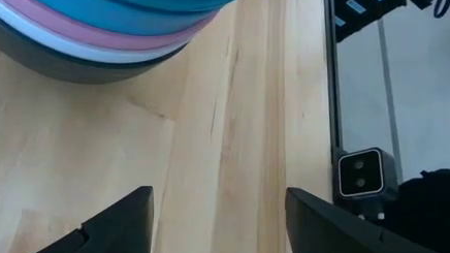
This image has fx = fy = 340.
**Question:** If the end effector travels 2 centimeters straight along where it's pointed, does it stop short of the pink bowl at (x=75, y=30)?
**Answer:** yes

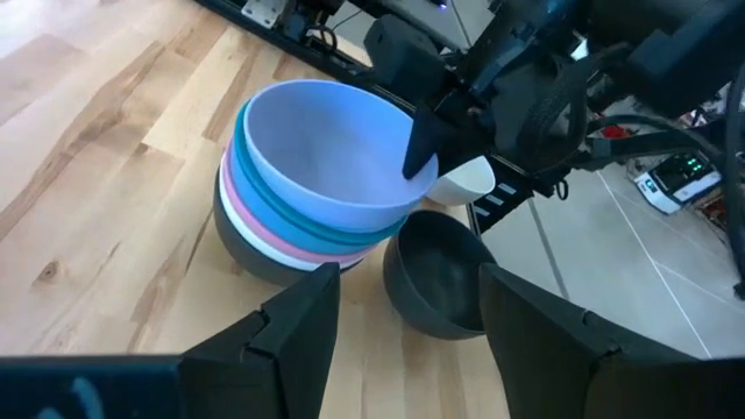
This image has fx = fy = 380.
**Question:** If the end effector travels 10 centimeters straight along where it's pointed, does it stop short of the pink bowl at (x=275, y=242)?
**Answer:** yes

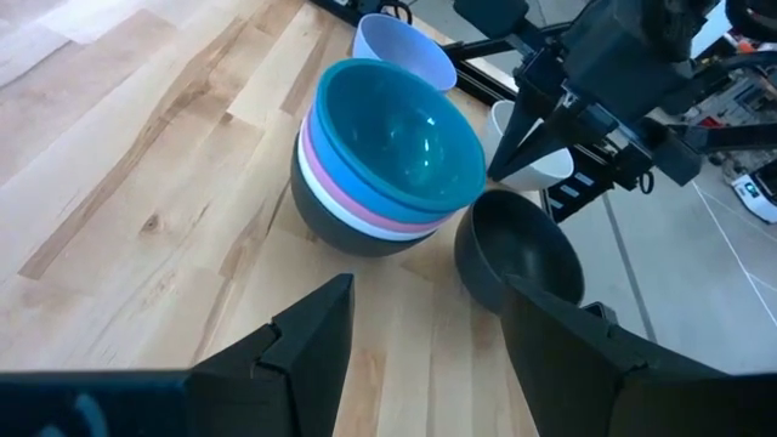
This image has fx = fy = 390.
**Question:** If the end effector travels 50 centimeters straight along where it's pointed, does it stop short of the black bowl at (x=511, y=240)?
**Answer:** no

